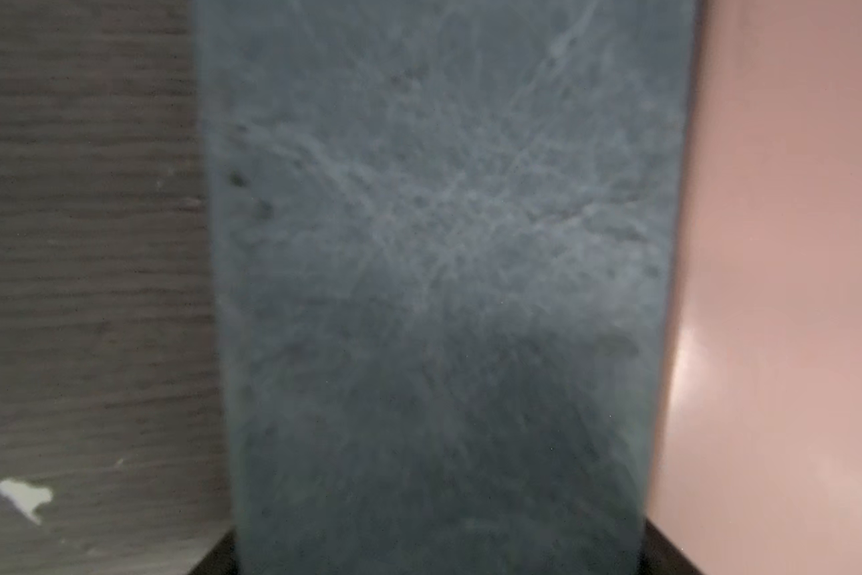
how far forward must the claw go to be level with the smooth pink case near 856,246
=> 1.3 centimetres.
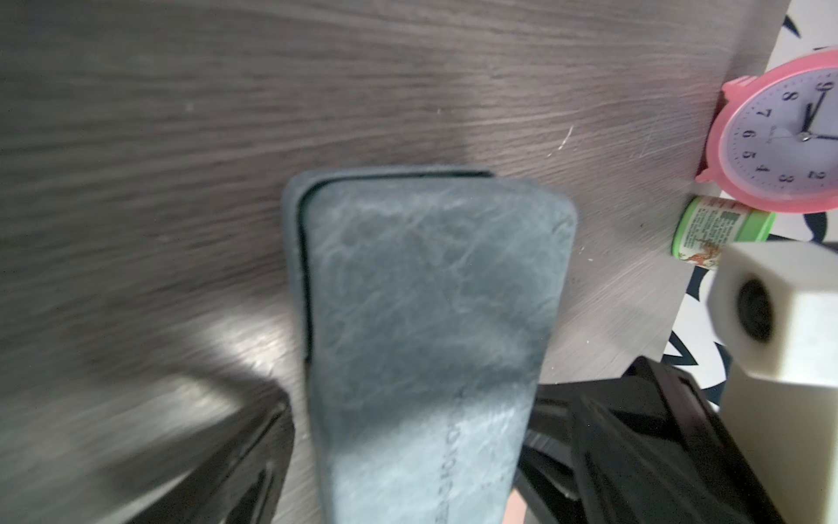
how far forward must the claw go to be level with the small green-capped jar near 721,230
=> 17.7 centimetres.
